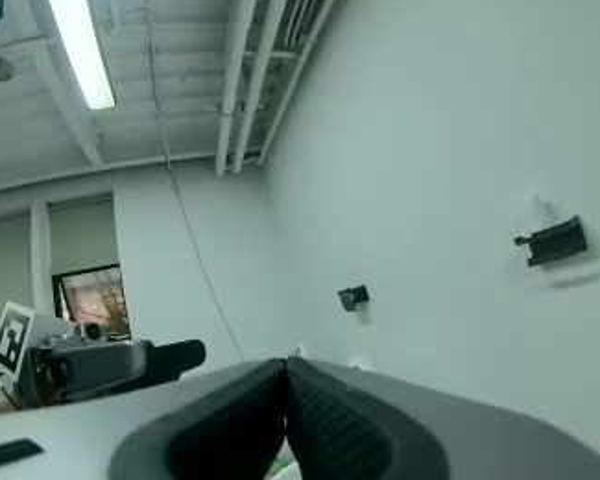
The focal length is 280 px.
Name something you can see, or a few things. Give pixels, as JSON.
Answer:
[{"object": "holder", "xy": [551, 242]}]

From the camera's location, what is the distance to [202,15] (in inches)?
56.08

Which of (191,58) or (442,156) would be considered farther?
(191,58)

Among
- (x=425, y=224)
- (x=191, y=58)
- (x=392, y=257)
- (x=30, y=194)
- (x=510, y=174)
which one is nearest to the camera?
(x=510, y=174)

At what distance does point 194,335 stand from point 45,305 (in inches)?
57.67

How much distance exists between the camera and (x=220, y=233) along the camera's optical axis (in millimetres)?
2589

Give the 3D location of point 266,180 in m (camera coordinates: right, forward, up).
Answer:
(-0.346, 2.844, 0.626)

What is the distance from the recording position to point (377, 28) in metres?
1.040

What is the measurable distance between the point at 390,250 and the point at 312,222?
2.709ft

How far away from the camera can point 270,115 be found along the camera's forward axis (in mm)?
2330

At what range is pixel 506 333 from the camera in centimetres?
82.3

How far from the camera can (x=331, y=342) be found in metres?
2.135

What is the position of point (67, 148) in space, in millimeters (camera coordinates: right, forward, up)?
(-2141, 2021, 821)

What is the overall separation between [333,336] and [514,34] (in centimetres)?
205.9

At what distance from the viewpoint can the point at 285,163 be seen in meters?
2.314

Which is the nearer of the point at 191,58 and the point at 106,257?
the point at 191,58

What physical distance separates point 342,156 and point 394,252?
2.039 ft

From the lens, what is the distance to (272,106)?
2.283m
